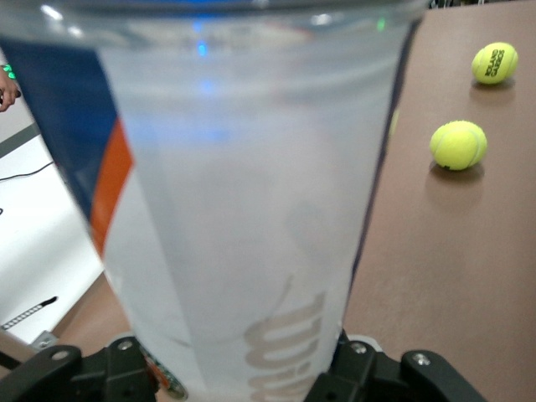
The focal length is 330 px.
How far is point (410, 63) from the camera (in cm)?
73.5
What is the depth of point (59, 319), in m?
0.425
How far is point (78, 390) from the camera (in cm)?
10.1
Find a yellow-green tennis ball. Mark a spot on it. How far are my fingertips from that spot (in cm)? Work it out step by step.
Where the fingertips would meet: pixel (250, 327), depth ≈ 16.4 cm
Yellow-green tennis ball: pixel (458, 144), depth ≈ 42.2 cm
Forward = object depth - fingertip depth = 42.2 - 16.4 = 25.8 cm
Right of the fingertips ≈ 25.6 cm
Down from the fingertips ≈ -14.1 cm
Distance = √(forward² + right² + down²) = √(25.8² + 25.6² + (-14.1)²) = 39.0 cm
